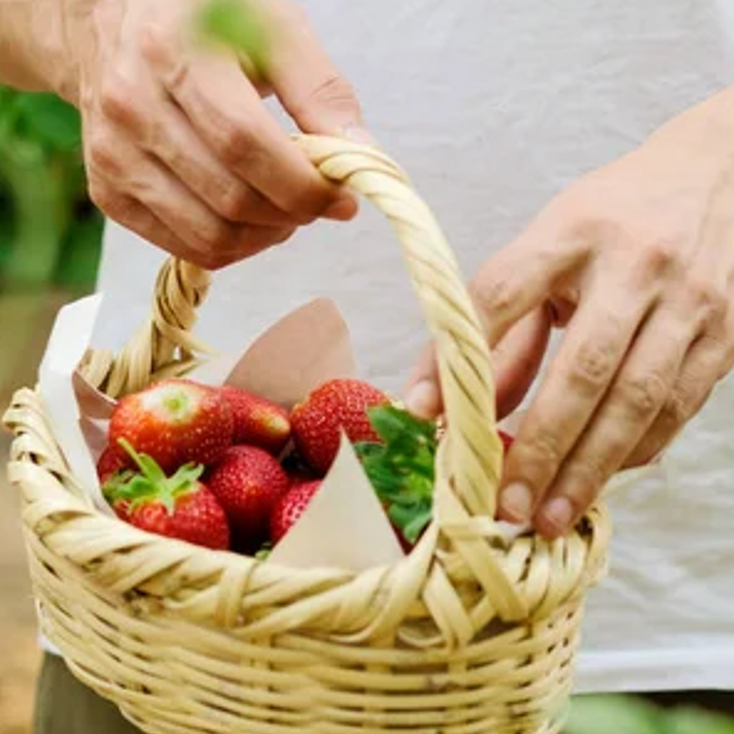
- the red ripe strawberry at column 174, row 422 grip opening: 4 cm
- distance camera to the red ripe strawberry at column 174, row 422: 117 cm
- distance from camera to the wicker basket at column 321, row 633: 98 cm
